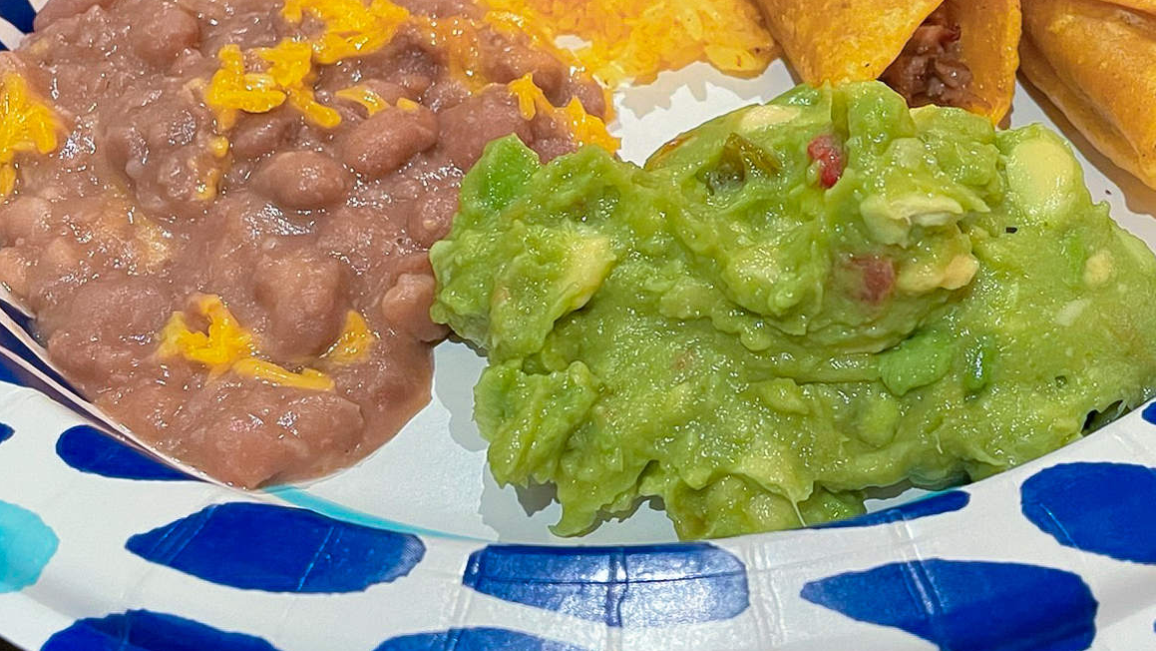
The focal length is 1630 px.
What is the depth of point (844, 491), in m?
0.208
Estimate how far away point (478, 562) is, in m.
0.188
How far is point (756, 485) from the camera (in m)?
0.202
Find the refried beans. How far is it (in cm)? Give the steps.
Location: (250, 207)
Endpoints: (4, 279), (602, 100)
Size in the image = sqrt((602 - 4)^2 + (279 - 100)^2) = 624 px
Actual size ≈ 9.1 cm
Distance from the camera = focal length * actual size / size in the image = 1630 * 9.1 / 624 = 23.8 cm
